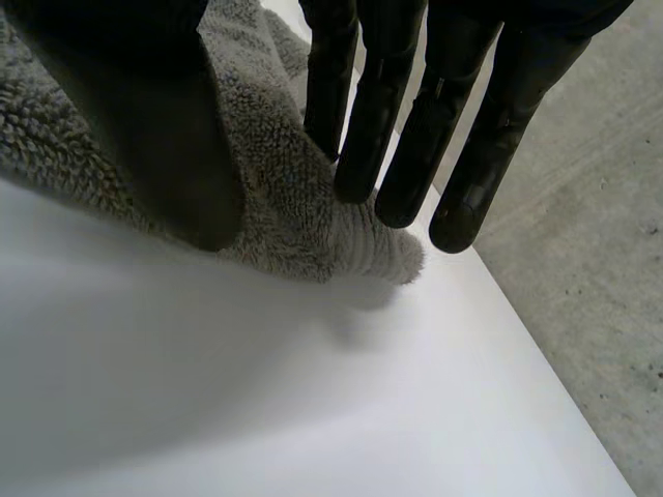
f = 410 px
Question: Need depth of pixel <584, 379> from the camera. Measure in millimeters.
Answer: 402

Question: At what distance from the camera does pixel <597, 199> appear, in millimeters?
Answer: 426

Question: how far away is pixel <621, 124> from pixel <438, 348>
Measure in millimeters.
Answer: 334

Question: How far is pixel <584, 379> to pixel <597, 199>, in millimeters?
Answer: 186

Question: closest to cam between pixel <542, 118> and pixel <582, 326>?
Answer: pixel <582, 326>

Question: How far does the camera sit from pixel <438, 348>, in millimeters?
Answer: 287

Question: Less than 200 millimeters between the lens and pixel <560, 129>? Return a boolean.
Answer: False

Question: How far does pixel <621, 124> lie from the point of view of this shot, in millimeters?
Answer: 425

